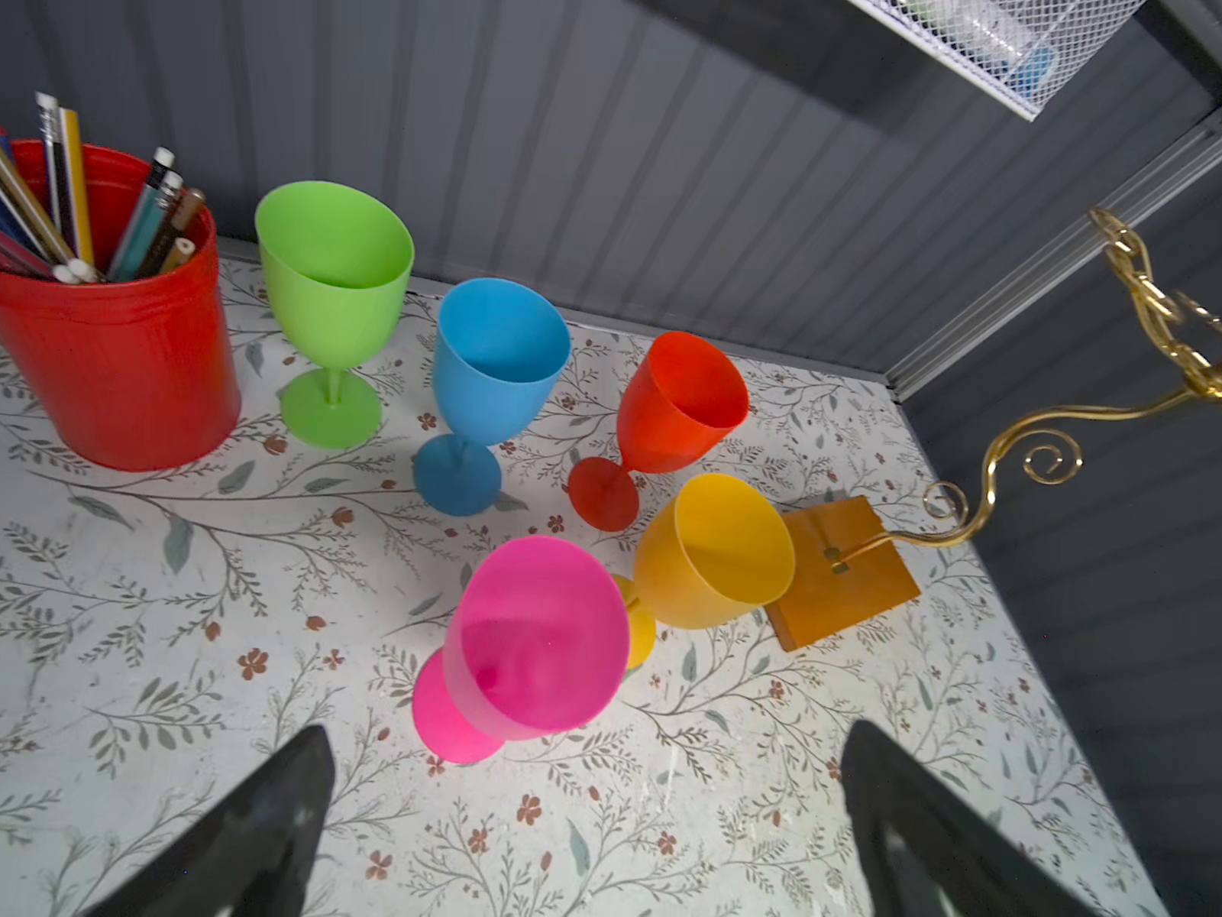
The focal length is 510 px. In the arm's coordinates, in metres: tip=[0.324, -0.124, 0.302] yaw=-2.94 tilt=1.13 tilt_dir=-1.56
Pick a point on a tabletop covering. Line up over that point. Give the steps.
Tabletop covering: at (109, 628)
Spot straight below the gripper: (402, 831)
Offset right in the image ≈ -0.184 m
Offset up in the image ≈ 0.092 m
Image right, in the arm's axes = (cos(yaw), sin(yaw)) = (cos(-2.94), sin(-2.94)) = (-0.980, -0.200)
Image up, in the arm's axes = (-sin(yaw), cos(yaw)) = (0.200, -0.980)
Move = offset right * image right + offset up * image up = -0.184 * (-0.980, -0.200) + 0.092 * (0.200, -0.980) = (0.199, -0.053) m
New position = tip + move = (0.324, -0.124) + (0.199, -0.053) = (0.523, -0.177) m
Distance to move = sqrt(0.199^2 + (-0.053)^2) = 0.206 m
Already lined up (within 0.02 m)? 0.206 >= 0.02, so no
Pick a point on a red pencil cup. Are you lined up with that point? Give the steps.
Red pencil cup: at (120, 351)
Spot straight below the gripper: (402, 831)
Offset right in the image ≈ -0.193 m
Offset up in the image ≈ 0.189 m
Image right, in the arm's axes = (cos(yaw), sin(yaw)) = (cos(-2.94), sin(-2.94)) = (-0.980, -0.200)
Image up, in the arm's axes = (-sin(yaw), cos(yaw)) = (0.200, -0.980)
Move = offset right * image right + offset up * image up = -0.193 * (-0.980, -0.200) + 0.189 * (0.200, -0.980) = (0.227, -0.147) m
New position = tip + move = (0.324, -0.124) + (0.227, -0.147) = (0.551, -0.271) m
Distance to move = sqrt(0.227^2 + (-0.147)^2) = 0.270 m
Lined up (within 0.02 m)? 0.270 >= 0.02, so no
